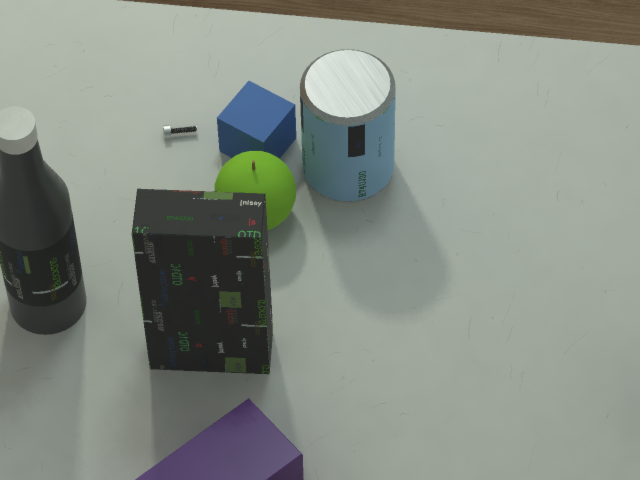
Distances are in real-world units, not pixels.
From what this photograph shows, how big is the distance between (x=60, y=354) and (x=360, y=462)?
24.9 cm

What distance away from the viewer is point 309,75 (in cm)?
192.9

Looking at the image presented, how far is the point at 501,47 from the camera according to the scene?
2082 millimetres

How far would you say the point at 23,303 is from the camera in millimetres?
1897

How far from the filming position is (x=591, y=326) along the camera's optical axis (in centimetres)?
192.5

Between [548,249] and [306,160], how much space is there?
8.03 inches

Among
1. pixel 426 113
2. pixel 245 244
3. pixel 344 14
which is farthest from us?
pixel 344 14

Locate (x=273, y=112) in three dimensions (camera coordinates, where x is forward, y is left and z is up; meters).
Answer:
(1.990, 0.037, 0.102)

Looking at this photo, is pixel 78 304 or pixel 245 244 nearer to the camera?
pixel 245 244

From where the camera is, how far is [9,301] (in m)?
1.919

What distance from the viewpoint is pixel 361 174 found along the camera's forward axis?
77.23 inches

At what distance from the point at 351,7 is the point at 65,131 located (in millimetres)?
973

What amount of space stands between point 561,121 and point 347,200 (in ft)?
0.635

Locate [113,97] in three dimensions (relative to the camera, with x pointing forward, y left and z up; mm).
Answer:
(2058, 171, 118)

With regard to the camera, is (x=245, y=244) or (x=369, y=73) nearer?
(x=245, y=244)

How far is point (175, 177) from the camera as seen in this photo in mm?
2011

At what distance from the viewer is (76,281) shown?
1898 millimetres

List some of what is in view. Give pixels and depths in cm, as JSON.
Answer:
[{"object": "bottle", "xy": [36, 232], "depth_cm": 181.5}, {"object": "box", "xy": [204, 280], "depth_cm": 180.1}]
